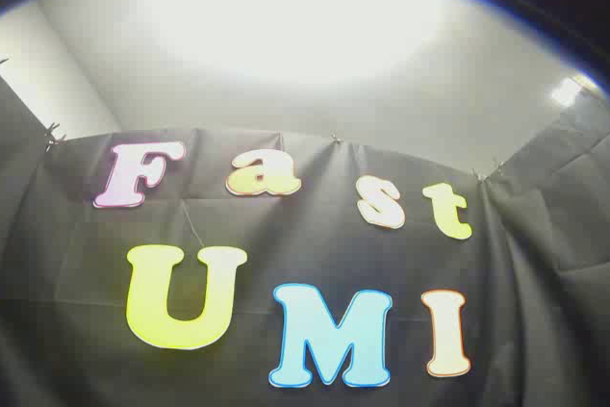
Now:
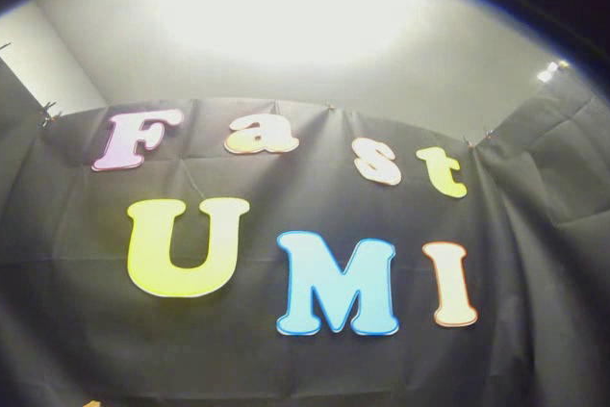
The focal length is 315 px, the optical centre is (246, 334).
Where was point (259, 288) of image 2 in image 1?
[253, 340]
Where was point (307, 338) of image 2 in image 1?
[298, 390]
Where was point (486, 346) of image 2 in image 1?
[476, 393]
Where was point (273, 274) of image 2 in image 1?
[268, 327]
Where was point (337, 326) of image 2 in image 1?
[328, 379]
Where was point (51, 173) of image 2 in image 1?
[54, 207]
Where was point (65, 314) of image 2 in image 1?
[67, 355]
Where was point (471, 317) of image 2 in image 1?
[464, 366]
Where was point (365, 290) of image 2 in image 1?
[358, 343]
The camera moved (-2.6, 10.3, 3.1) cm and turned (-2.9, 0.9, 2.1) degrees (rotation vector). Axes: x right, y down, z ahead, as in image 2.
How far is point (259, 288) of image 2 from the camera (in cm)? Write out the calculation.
Match in image 1: (253, 340)
Lens distortion: too large to triangulate
Estimated depth ≈ 74.0 cm
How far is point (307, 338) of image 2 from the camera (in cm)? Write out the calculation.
Match in image 1: (298, 390)
Lens distortion: too large to triangulate
Estimated depth ≈ 73.7 cm
